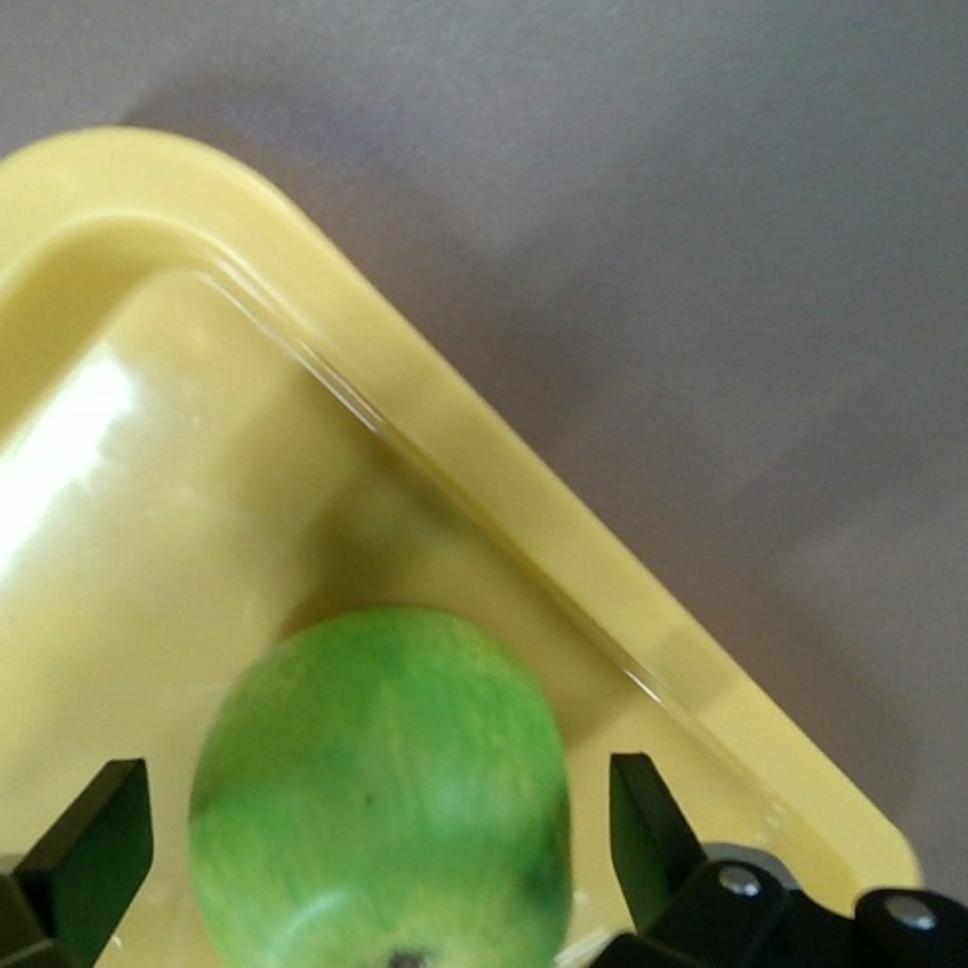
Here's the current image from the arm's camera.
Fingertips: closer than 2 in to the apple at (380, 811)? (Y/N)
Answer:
Y.
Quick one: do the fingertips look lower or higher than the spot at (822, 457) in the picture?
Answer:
The fingertips are lower in the picture.
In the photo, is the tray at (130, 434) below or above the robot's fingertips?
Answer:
The tray at (130, 434) appears above the robot's fingertips in the photo.
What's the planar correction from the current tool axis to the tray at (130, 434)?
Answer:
It's 5.2 cm to the left and 7.0 cm up.
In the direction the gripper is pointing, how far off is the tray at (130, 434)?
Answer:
Approximately 0.6 cm.
